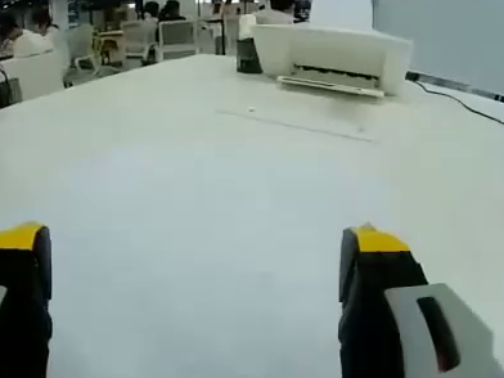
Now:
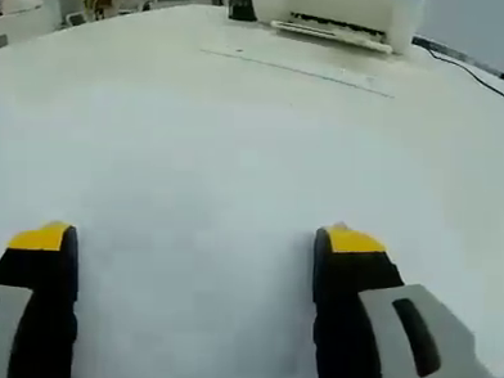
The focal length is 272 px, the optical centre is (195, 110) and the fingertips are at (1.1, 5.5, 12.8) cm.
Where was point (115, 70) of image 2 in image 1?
[133, 132]
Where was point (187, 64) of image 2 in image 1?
[199, 127]
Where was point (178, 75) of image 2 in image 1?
[191, 138]
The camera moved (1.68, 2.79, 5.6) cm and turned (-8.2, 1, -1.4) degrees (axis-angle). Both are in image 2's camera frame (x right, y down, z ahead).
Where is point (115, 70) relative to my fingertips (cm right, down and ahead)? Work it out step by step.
Match in image 1: (133, 132)
Lens distortion: too large to triangulate
Estimated depth: about 34.2 cm
Right of the camera: about -10.5 cm
Down from the camera: about -5.3 cm
From the fingertips = (right, down, depth) - fingertips = (-10.5, -5.3, 34.2) - (1.1, 5.5, 12.8) = (-11.6, -10.8, 21.4) cm
Is that point where the fingertips would close? no
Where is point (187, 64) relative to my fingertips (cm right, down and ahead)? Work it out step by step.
Match in image 1: (199, 127)
Lens distortion: small
Corrected for the turn = (199, 127) rotated by (8.2, -1, 1.4) degrees = (194, 88)
Shift in y = 88 - 64 = 24 px
Pixels from centre = 88 - 110 = -22 px
Depth = (focal length * move down - pixels from centre * move ahead) / shift = (272 * 2.79 - (-22) * 5.6) / 24 = (758.88 - (-123.2)) / 24 = 882.08 / 24 = 36.8 cm
Right of the camera = (x - centre x) * depth / focal length = (187 - 195) * 36.8 / 272 = -1.1 cm
Down from the camera = (y - centre y) * depth / focal length = (64 - 110) * 36.8 / 272 = -6.2 cm
From the fingertips = (right, down, depth) - fingertips = (-1.1, -6.2, 36.8) - (1.1, 5.5, 12.8) = (-2.2, -11.7, 24.0) cm
Is that point where the fingertips would close? no
